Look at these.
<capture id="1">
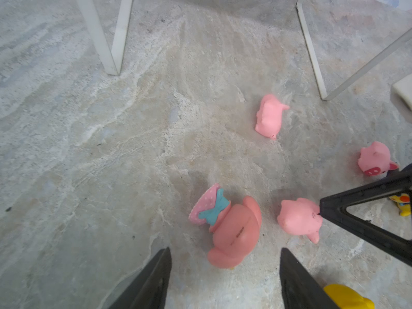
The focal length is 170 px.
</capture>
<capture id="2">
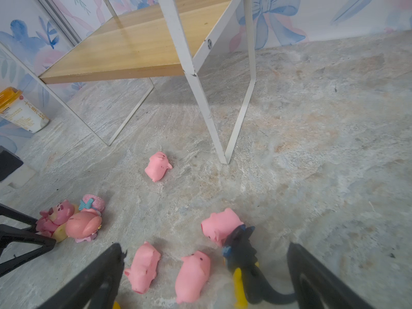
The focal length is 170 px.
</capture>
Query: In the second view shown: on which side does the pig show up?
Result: left
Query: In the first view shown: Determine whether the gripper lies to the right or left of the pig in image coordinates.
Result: left
